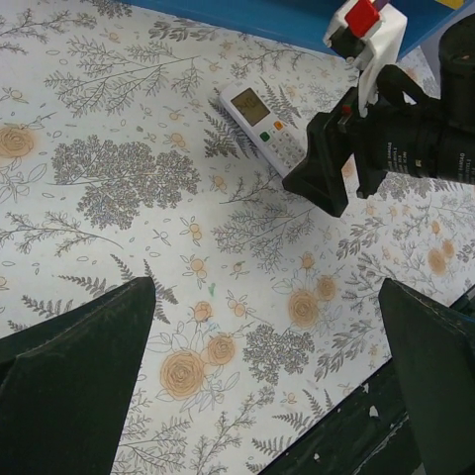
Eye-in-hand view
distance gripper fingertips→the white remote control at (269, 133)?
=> 12.4 in in a straight line.
